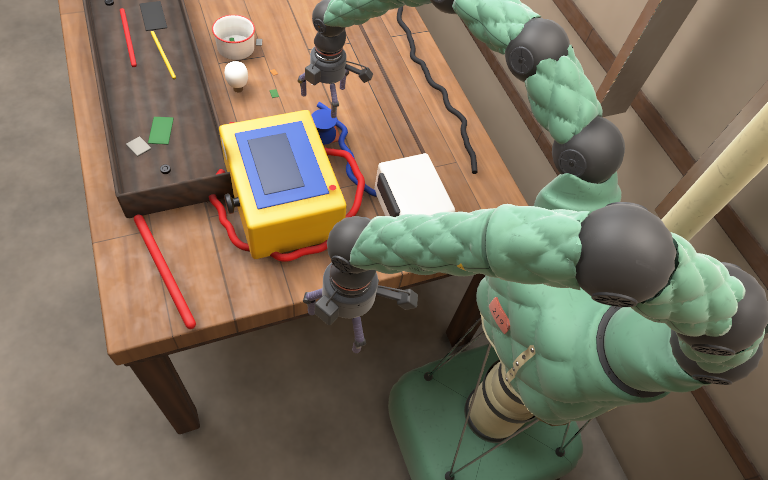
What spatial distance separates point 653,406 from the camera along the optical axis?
172.4 centimetres

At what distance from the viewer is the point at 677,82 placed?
136.4cm

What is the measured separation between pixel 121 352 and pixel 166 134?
0.572 meters

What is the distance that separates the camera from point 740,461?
56.98 inches

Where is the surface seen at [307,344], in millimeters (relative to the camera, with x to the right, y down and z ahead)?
(-263, 359, 2055)

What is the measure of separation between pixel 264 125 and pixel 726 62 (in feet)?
3.294

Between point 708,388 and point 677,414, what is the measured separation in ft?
0.556

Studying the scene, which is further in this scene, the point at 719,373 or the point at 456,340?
the point at 456,340

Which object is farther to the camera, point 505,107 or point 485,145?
point 505,107

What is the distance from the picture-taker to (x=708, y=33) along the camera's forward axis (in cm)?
125.7

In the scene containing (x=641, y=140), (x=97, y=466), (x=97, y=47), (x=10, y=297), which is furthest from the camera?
(x=10, y=297)

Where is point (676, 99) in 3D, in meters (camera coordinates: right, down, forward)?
(0.674, -0.324, 1.378)

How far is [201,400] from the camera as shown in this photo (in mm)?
1916

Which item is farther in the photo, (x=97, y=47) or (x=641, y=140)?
(x=97, y=47)

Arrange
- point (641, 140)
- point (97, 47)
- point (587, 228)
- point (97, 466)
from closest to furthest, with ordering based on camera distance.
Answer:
point (587, 228) → point (641, 140) → point (97, 47) → point (97, 466)

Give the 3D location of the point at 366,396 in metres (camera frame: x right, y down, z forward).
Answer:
(-0.058, 0.519, 1.983)

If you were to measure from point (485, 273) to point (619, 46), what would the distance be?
3.680 feet

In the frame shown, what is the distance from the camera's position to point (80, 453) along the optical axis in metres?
1.794

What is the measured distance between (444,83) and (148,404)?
135.0 cm

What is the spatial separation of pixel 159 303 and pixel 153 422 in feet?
2.488

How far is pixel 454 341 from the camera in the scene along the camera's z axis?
6.774ft

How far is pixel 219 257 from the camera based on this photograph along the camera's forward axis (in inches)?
53.61

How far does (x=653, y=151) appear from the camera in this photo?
1.486 meters
